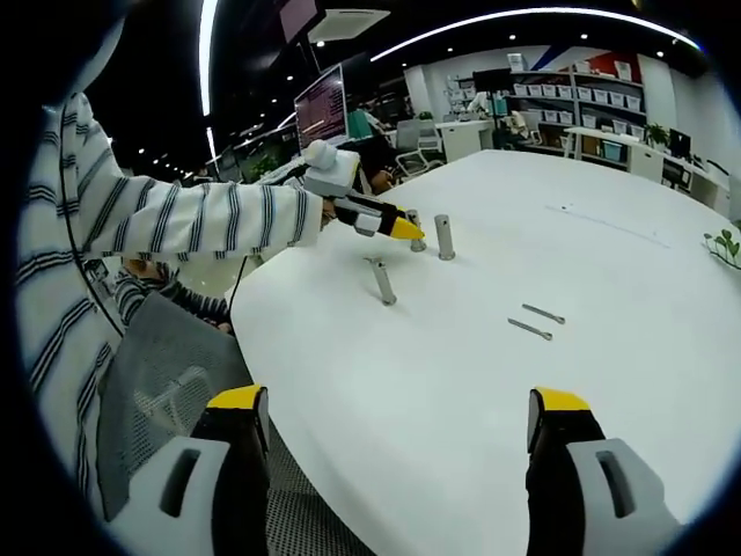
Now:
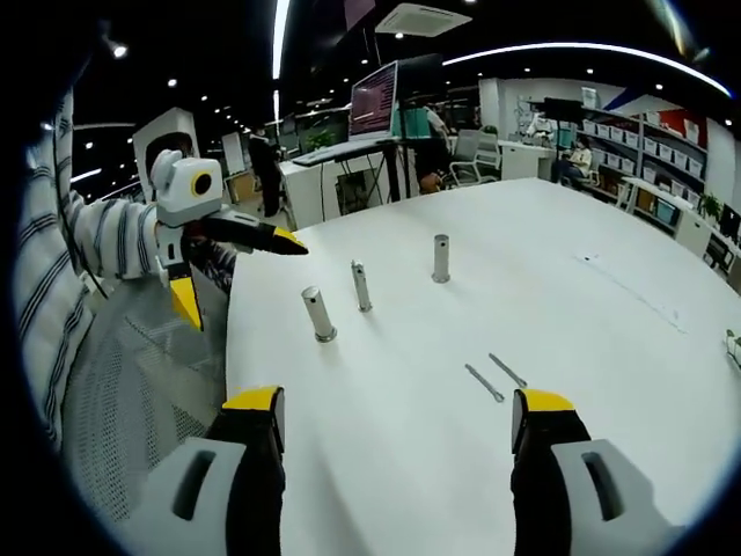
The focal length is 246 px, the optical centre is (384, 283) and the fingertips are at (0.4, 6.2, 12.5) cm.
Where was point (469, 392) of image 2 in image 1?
[520, 341]
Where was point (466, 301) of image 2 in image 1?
[478, 269]
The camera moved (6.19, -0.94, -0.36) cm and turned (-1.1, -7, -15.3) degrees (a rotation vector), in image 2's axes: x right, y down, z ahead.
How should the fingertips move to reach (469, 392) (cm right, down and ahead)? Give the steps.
Match in image 1: (520, 341)
Lens distortion: too large to triangulate
Estimated depth ≈ 19.7 cm
Right of the camera ≈ 7.6 cm
Down from the camera ≈ 9.9 cm
Offset = (right, down, depth) - fingertips = (7.6, 9.9, 19.7) - (0.4, 6.2, 12.5) = (7.2, 3.7, 7.2) cm
Would closing now pinch that exact spot? no
